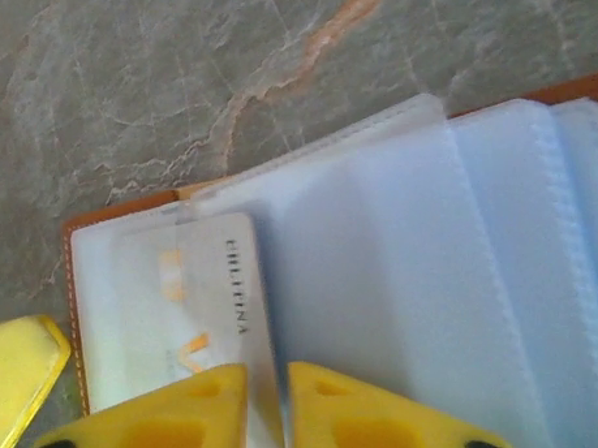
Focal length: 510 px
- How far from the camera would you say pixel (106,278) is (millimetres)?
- About 135 millimetres
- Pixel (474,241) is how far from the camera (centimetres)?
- About 7.6 centimetres
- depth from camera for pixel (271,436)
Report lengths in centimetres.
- About 9.8 centimetres
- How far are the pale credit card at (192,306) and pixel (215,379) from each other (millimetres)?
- About 31 millimetres
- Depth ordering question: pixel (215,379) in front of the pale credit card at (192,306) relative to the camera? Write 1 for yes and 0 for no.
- 1
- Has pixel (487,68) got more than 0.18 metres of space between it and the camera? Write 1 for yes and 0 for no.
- 0
